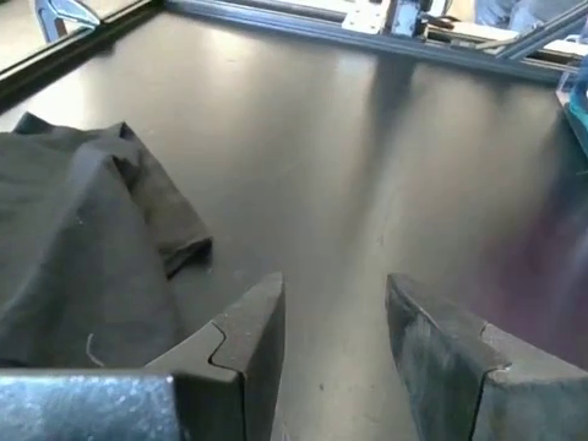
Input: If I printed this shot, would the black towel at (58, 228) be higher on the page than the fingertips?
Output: Yes
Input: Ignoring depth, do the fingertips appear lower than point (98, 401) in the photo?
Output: No
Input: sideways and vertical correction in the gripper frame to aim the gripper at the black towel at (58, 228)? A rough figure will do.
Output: Left by 15 centimetres, down by 2 centimetres
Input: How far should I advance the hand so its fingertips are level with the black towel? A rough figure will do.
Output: Roughly 11 centimetres
